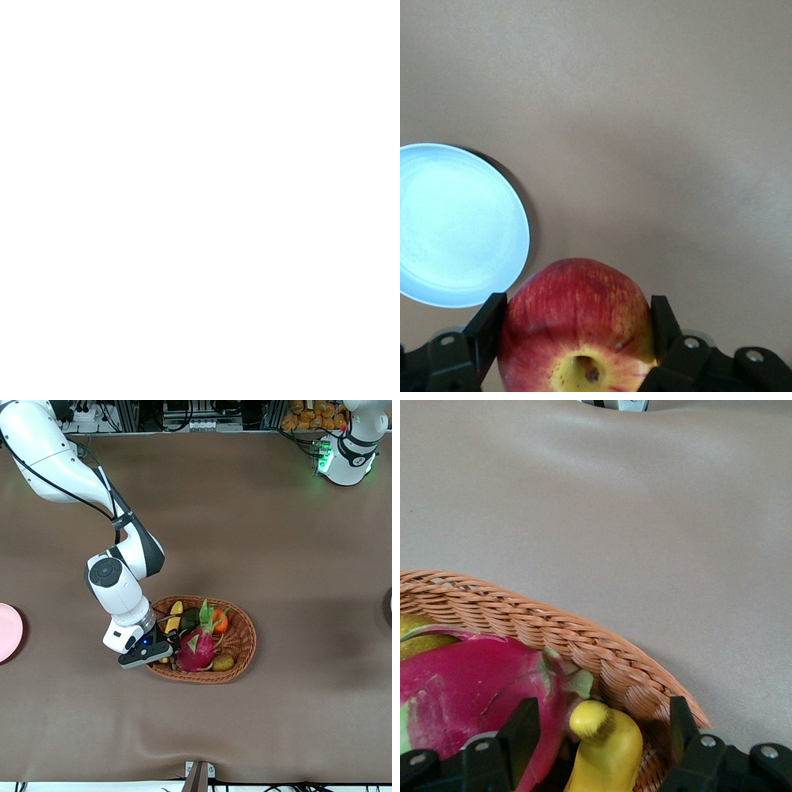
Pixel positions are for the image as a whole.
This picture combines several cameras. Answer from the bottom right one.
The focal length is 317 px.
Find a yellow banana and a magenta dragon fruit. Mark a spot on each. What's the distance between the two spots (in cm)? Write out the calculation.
Yellow banana: at (607, 752), depth ≈ 16.0 cm
Magenta dragon fruit: at (452, 686), depth ≈ 15.0 cm
Difference across the image ≈ 8.2 cm
Depth difference = 16.0 − 15.0 = 1.0 cm
Straight-line distance = √(difference across the image² + depth difference²) = √(8.2² + 1.0²) = 8.3 cm
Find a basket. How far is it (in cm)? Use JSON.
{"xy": [485, 608], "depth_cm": 21.3}
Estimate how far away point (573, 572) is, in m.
0.27
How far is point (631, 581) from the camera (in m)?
0.26
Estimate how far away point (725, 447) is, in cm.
28.3
